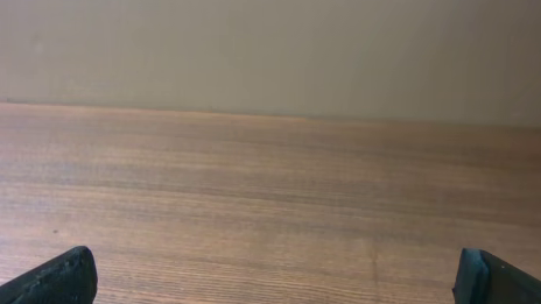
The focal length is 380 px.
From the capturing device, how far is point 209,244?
371 mm

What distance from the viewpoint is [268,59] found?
0.593 meters

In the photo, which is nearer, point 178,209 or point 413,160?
point 178,209

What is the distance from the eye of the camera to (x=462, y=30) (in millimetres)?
538

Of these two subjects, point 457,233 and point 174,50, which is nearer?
point 457,233

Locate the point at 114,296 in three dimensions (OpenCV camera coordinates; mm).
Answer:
(-126, 117, 318)

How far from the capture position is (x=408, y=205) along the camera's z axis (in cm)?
42.2

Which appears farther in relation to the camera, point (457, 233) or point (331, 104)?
point (331, 104)

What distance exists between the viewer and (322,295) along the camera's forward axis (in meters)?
0.319

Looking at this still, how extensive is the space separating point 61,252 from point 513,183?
508 mm

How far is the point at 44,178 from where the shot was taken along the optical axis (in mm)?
467

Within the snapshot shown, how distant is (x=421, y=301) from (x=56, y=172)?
433 mm

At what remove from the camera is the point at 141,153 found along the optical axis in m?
0.521

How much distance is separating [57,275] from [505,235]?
41.5 cm

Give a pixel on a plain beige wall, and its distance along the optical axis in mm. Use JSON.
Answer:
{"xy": [287, 14], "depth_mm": 556}

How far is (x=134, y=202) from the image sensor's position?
1.403 ft

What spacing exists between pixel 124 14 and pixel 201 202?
1.137 ft

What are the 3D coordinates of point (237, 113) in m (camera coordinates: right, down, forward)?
(-0.055, -0.065, 0.639)
